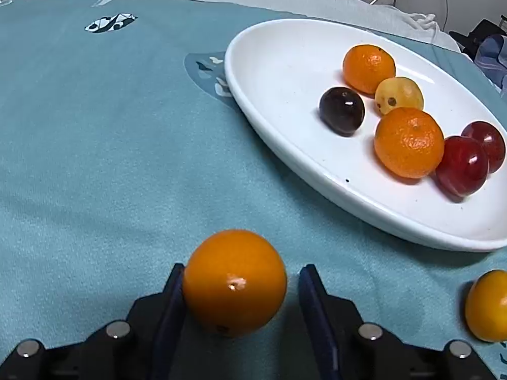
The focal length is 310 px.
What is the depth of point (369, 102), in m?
0.23
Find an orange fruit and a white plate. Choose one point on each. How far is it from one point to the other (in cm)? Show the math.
Orange fruit: pixel (235, 281), depth ≈ 9.4 cm
White plate: pixel (281, 65), depth ≈ 23.2 cm
Offset across the image ≈ 13.2 cm
Depth offset = 23.2 − 9.4 = 13.8 cm
Distance = √(offset across the image² + depth offset²) = √(13.2² + 13.8²) = 19.1 cm
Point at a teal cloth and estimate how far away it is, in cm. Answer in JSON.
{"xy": [74, 164], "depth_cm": 15.0}
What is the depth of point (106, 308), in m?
0.11
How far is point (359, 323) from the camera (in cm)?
8.1
